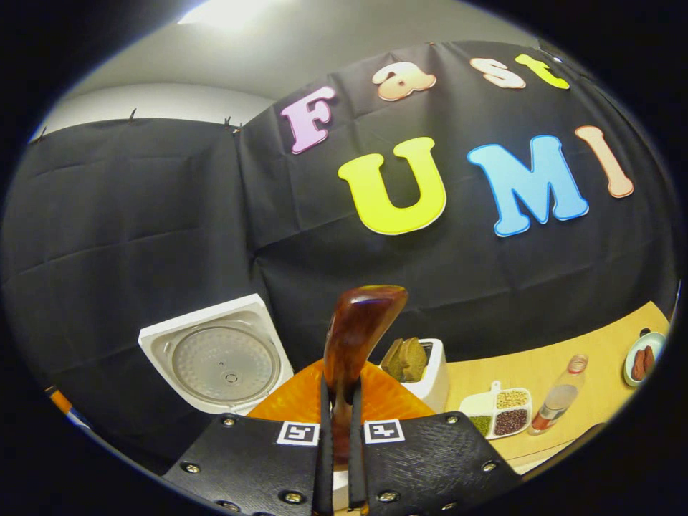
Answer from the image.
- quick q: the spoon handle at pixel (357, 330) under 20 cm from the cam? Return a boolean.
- True
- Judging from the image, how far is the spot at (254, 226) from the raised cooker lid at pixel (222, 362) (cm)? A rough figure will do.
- 78 cm.
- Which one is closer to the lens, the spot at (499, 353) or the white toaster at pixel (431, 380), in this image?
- The white toaster at pixel (431, 380).
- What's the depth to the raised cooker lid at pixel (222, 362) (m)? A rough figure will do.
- 0.31 m.
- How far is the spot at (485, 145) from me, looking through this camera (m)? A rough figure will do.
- 0.53 m.
